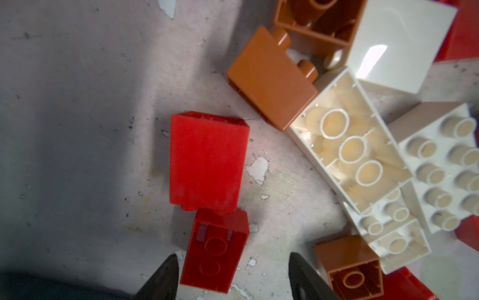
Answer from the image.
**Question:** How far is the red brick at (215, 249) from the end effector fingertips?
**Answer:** That's about 1.1 centimetres.

